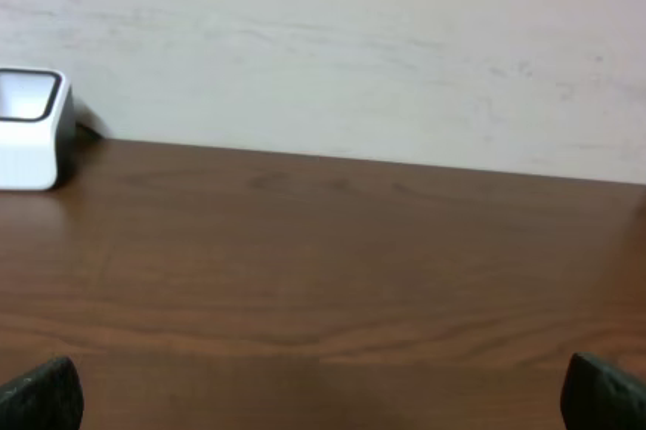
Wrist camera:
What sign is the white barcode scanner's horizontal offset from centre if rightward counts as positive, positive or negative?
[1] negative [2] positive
1
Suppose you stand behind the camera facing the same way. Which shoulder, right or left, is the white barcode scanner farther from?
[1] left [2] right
2
